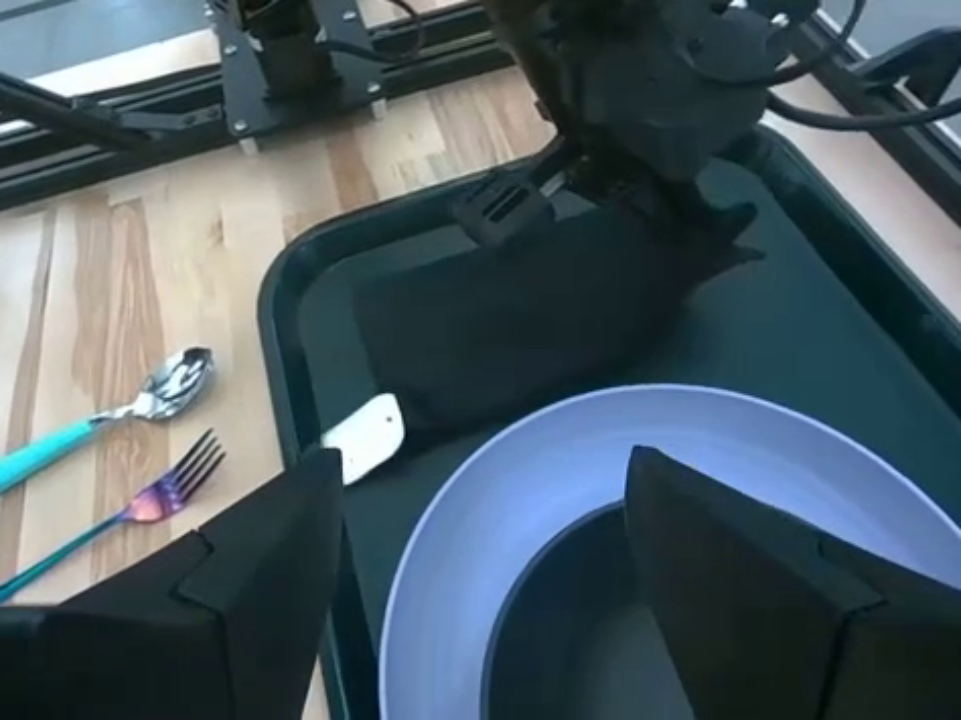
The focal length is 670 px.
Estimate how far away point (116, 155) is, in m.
0.523
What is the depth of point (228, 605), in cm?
6.0
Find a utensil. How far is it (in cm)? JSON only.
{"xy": [171, 388], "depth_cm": 40.1}
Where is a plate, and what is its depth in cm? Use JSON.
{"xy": [542, 477], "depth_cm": 33.0}
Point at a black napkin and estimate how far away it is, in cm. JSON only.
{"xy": [501, 327], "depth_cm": 39.7}
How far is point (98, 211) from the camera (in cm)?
51.5
